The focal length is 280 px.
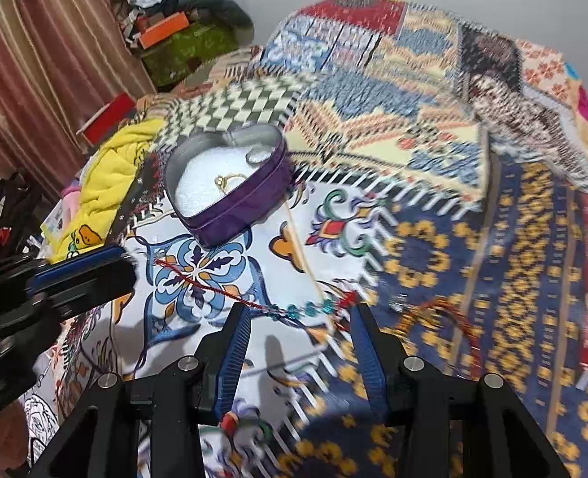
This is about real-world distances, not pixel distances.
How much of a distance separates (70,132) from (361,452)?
193.1 centimetres

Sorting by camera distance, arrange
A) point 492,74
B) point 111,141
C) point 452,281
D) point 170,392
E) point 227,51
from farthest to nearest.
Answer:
point 227,51, point 111,141, point 492,74, point 452,281, point 170,392

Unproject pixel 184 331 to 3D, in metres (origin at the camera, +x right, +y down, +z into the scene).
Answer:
(-0.068, 0.057, 0.156)

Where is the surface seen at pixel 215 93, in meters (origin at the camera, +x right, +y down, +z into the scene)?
(-0.108, -0.200, 0.332)

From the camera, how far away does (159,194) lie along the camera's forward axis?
0.250 m

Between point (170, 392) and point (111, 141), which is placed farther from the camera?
point (111, 141)

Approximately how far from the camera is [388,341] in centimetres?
8.8

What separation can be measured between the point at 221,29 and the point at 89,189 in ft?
4.712

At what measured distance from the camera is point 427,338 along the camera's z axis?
0.135 m

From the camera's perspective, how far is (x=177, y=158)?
216mm

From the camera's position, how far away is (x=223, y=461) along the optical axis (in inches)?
4.39

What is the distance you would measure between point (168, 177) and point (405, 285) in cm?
18.9

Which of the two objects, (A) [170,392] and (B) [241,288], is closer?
(A) [170,392]

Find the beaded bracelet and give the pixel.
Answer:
(297, 312)

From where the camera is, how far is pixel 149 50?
3.834ft

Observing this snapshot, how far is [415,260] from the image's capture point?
0.158 m

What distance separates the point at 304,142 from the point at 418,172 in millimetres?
98

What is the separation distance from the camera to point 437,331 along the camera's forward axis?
0.137 m
